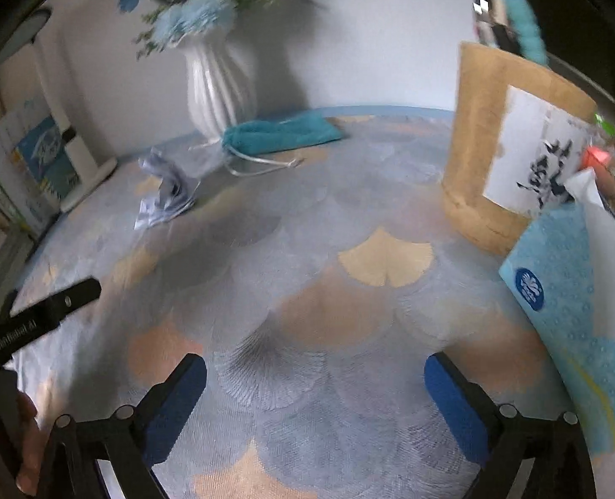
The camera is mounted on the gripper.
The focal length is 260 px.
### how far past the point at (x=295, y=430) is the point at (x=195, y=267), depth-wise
It's 2.9in deeper.

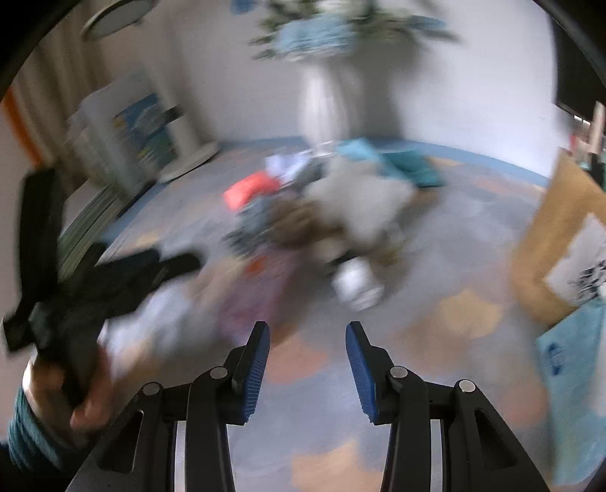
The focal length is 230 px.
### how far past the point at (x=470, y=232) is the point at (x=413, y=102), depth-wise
It's 4.2in deeper.

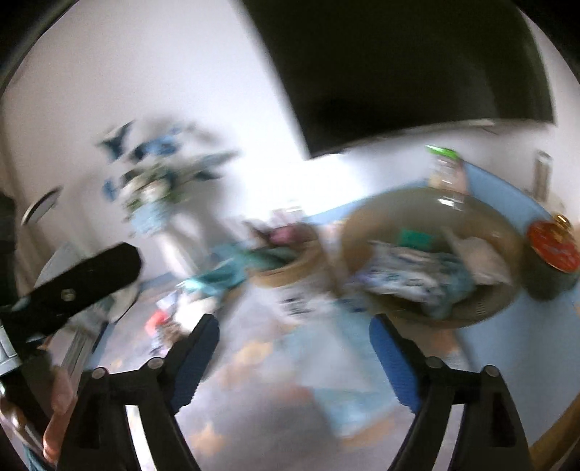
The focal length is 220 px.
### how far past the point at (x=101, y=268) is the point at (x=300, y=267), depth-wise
It's 5.5in deeper.

